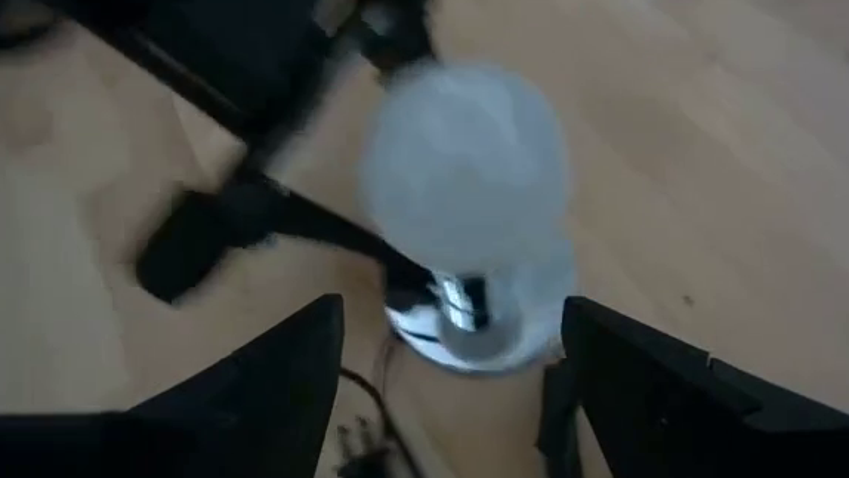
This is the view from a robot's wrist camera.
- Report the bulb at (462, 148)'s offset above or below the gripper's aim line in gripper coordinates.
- It's 3.2 cm up in the gripper's frame.
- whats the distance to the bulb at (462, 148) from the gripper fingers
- Around 3.7 cm to the bulb at (462, 148).
